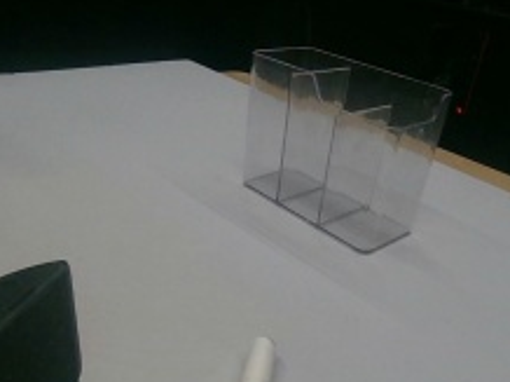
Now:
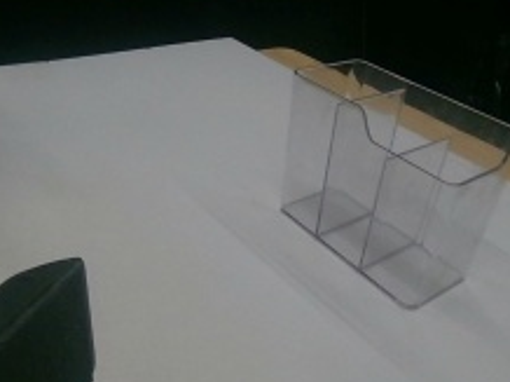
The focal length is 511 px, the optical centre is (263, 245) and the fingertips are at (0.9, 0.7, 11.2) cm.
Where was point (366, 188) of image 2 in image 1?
[318, 167]
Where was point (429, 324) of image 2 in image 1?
[383, 265]
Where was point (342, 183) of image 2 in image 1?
[297, 164]
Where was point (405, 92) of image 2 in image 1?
[350, 71]
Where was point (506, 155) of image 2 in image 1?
[437, 113]
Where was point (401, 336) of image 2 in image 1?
[359, 274]
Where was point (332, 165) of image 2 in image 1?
[288, 150]
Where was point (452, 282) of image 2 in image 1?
[400, 234]
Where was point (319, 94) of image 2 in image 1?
[274, 70]
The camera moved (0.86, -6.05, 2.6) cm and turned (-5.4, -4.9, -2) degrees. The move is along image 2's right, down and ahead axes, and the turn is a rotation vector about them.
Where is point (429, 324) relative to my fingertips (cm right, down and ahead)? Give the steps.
Same point in image 1: (383, 265)
Lens distortion: small
Corrected for the turn = (383, 265) rotated by (5.4, 4.9, 2) degrees = (430, 222)
Shift in y = 222 − 324 = -102 px
Pixels from centre = 222 − 245 = -23 px
Depth = (focal length × move down − pixels from centre × move ahead) / shift = (511 × (-6.05) − (-23) × 2.6) / (-102) = (-3091.55 − (-59.8)) / (-102) = -3031.75 / (-102) = 29.7 cm
Right of the camera = (x − centre x) × depth / focal length = (429 − 263) × 29.7 / 511 = 9.6 cm
Down from the camera = (y − centre y) × depth / focal length = (324 − 245) × 29.7 / 511 = 4.6 cm
From the fingertips = (right, down, depth) − fingertips = (9.6, 4.6, 29.7) − (0.9, 0.7, 11.2) = (8.7, 3.9, 18.5) cm
Would the fingertips close on that exact spot? no
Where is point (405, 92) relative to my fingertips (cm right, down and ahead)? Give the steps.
Same point in image 1: (350, 71)
Lens distortion: small
Corrected for the turn = (350, 71) rotated by (5.4, 4.9, 2) degrees = (407, 15)
Shift in y = 15 − 92 = -77 px
Pixels from centre = 15 − 245 = -230 px
Depth = (focal length × move down − pixels from centre × move ahead) / shift = (511 × (-6.05) − (-230) × 2.6) / (-77) = (-3091.55 − (-598)) / (-77) = -2493.55 / (-77) = 32.4 cm
Right of the camera = (x − centre x) × depth / focal length = (405 − 263) × 32.4 / 511 = 9.0 cm
Down from the camera = (y − centre y) × depth / focal length = (92 − 245) × 32.4 / 511 = -9.7 cm
From the fingertips = (right, down, depth) − fingertips = (9.0, -9.7, 32.4) − (0.9, 0.7, 11.2) = (8.1, -10.4, 21.2) cm
Would the fingertips close on that exact spot? no
